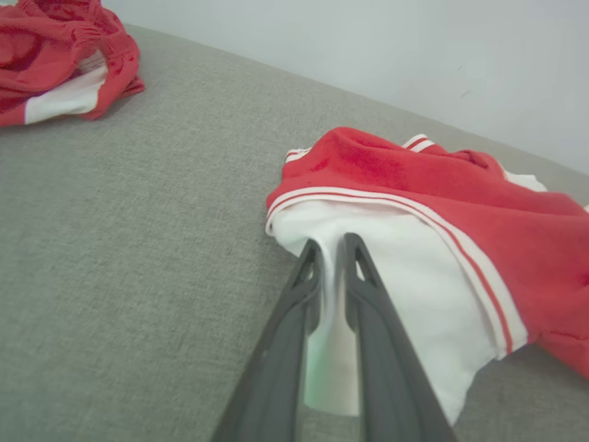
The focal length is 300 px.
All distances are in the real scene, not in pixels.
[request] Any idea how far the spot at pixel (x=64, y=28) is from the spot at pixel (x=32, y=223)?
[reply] 5.4 inches.
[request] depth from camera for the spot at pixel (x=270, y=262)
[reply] 7.0 inches.
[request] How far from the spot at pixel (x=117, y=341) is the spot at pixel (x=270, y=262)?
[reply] 3.3 inches.
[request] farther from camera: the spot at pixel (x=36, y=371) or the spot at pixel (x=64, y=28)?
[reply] The spot at pixel (x=64, y=28).
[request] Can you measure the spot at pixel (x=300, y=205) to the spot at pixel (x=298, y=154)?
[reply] 3.4 inches.
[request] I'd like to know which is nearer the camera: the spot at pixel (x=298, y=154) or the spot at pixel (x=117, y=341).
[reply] The spot at pixel (x=117, y=341).
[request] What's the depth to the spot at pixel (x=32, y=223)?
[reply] 6.9 inches.
